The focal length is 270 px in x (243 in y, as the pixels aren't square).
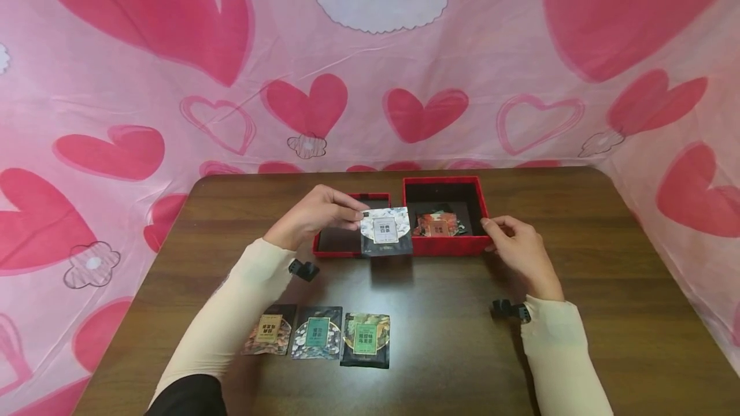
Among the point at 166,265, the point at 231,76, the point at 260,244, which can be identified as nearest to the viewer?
the point at 260,244

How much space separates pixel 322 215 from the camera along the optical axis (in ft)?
1.263

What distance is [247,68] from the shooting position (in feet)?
1.452

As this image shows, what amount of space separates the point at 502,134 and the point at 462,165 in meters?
0.124

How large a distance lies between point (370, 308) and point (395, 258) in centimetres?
11.4

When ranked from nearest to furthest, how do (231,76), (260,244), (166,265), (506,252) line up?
(260,244)
(506,252)
(231,76)
(166,265)

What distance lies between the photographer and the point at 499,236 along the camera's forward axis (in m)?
0.422

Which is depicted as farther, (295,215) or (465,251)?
(465,251)

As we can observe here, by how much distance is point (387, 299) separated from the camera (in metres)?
0.487

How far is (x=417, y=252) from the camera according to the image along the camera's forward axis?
1.642 ft

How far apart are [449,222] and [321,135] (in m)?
0.337

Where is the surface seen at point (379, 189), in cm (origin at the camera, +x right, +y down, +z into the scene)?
(2.4, -5.1, 73.0)

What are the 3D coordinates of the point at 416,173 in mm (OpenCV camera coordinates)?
(115, -95, 682)

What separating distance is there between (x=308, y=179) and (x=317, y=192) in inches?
12.31

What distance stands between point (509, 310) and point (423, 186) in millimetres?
292

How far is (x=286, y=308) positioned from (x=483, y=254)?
38.9 cm

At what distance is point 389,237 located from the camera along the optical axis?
16.49 inches

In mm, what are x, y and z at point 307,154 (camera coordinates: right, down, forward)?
(-146, -134, 619)

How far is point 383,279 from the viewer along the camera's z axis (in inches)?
20.15

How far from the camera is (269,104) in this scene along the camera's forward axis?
501mm

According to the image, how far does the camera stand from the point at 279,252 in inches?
13.97

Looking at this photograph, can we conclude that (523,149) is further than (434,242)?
Yes

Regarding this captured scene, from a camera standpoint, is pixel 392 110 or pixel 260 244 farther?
pixel 392 110
